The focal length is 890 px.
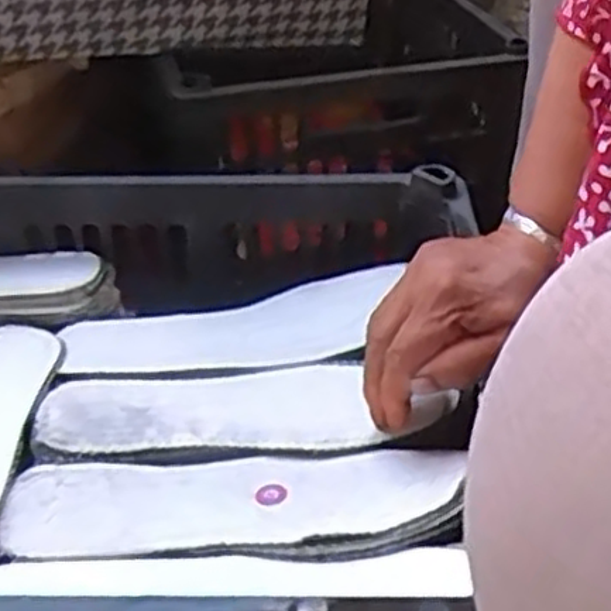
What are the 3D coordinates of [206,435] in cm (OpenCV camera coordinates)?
(-5.3, 7.0, 49.5)

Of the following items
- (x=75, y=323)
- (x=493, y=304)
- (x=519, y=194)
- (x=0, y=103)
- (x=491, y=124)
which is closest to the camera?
(x=493, y=304)

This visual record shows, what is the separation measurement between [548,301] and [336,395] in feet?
1.059

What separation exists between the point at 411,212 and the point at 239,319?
136 mm

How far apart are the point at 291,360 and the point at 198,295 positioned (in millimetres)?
120

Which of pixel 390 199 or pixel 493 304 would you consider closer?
pixel 493 304

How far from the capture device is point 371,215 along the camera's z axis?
1.996ft

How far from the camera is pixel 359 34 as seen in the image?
0.848 meters

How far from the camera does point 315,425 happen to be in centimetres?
48.8

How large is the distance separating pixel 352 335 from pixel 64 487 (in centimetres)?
19.0

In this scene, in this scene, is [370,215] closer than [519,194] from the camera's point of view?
No

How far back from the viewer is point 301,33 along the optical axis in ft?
2.686

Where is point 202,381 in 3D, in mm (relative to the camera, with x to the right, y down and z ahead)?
(-60, 44, 527)

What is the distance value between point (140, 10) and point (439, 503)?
522 millimetres

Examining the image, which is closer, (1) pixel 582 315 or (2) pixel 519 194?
(1) pixel 582 315

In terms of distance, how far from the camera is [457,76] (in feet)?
2.651

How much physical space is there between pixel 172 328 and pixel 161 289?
0.068 meters

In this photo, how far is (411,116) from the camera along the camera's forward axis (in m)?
0.817

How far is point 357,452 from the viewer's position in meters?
0.470

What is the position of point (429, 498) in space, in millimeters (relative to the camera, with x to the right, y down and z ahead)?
(58, 90, 423)

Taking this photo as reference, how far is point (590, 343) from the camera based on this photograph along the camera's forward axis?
0.522 feet

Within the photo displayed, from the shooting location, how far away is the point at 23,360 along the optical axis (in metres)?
0.553

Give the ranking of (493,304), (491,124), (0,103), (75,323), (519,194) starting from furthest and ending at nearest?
(491,124), (0,103), (75,323), (519,194), (493,304)
